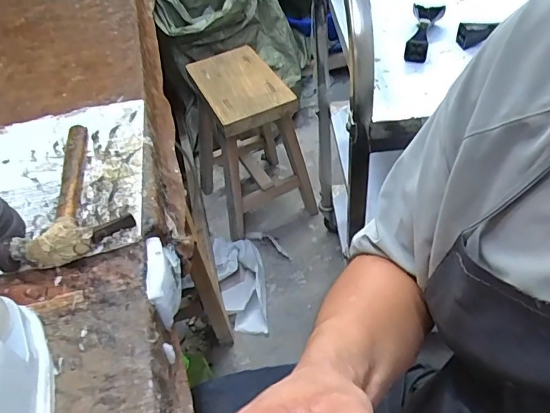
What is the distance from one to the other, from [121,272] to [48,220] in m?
0.135

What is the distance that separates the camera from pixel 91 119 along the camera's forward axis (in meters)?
0.670

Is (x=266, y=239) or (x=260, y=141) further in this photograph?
(x=260, y=141)

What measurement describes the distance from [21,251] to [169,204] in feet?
0.661

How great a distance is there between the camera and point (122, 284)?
466 mm

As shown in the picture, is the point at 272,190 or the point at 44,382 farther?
the point at 272,190

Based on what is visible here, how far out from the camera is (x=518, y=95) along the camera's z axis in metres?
0.240

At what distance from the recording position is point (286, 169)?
1.604 meters

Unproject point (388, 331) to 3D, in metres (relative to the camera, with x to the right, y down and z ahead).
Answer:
(0.078, 0.085, 0.306)

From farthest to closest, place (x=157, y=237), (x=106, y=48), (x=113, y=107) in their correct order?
(x=106, y=48) > (x=113, y=107) > (x=157, y=237)

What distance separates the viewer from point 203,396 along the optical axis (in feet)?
1.927

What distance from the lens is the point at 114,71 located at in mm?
773

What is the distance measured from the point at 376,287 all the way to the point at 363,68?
27.9 cm

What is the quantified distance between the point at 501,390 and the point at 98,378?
1.060 feet

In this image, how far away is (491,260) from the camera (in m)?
0.253

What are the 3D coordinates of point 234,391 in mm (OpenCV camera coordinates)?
(-53, 242, 585)

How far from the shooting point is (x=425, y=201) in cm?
31.9

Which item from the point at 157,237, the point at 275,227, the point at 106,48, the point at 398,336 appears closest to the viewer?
the point at 398,336

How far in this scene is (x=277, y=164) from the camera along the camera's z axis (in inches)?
62.36

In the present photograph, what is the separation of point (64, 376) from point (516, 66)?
426 millimetres

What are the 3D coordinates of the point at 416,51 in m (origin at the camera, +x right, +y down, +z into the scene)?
(0.197, -0.215, 0.622)

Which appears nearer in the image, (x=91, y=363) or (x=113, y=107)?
(x=91, y=363)

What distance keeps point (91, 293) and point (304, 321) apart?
0.777 meters
